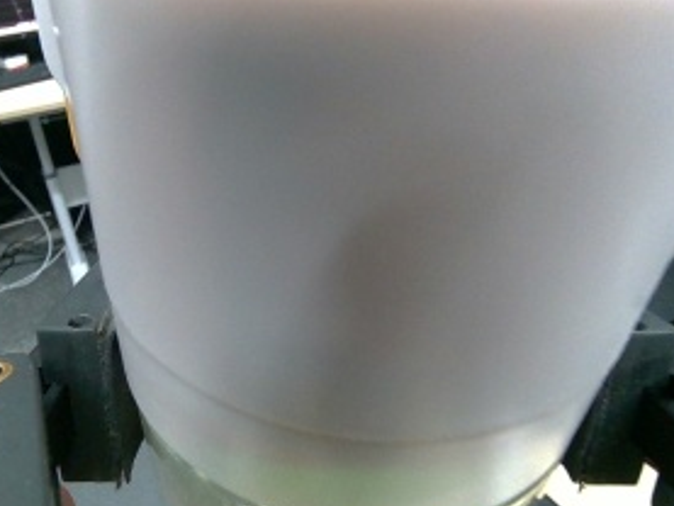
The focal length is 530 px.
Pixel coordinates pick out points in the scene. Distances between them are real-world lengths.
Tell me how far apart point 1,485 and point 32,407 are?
1.2 centimetres

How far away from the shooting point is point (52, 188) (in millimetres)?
1528

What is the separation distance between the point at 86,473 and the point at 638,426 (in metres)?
0.084

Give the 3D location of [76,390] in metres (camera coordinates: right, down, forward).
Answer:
(-0.038, 0.020, 0.074)

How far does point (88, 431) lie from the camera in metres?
0.077

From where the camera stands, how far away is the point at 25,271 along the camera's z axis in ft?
5.799

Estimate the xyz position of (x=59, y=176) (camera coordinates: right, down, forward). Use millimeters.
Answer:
(-863, -238, 1560)

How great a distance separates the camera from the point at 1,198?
1.744 m

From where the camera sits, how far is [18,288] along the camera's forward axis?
1683 mm

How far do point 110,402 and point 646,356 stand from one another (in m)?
0.077

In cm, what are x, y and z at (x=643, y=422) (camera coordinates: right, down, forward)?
(4.4, 2.5, 8.2)

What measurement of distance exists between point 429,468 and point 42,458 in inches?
1.70

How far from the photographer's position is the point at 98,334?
73mm

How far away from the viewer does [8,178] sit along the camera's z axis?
170.0 cm

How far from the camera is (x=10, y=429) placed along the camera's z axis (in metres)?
0.058

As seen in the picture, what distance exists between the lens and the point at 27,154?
1.728 metres
